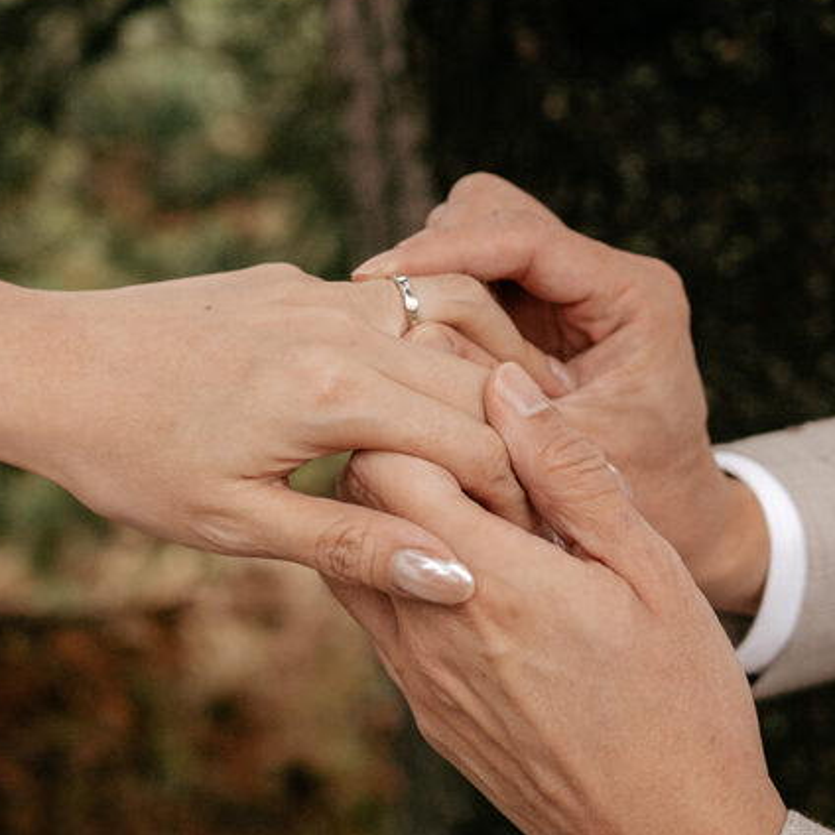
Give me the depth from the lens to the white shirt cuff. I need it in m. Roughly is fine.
0.53
